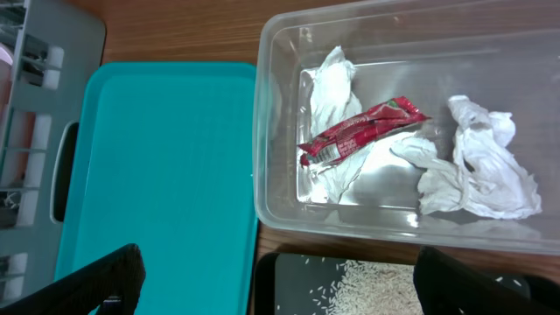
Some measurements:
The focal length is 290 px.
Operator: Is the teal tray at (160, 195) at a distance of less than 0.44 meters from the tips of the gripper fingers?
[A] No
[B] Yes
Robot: B
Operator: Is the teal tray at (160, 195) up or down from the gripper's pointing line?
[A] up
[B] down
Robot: B
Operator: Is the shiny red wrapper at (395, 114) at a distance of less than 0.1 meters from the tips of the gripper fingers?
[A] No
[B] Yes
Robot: A
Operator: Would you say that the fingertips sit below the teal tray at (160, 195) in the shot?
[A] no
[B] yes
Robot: B
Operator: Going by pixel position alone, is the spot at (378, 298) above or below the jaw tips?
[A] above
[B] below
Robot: B
